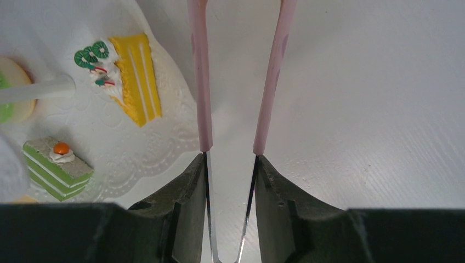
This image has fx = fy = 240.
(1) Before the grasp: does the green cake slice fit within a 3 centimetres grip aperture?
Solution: No
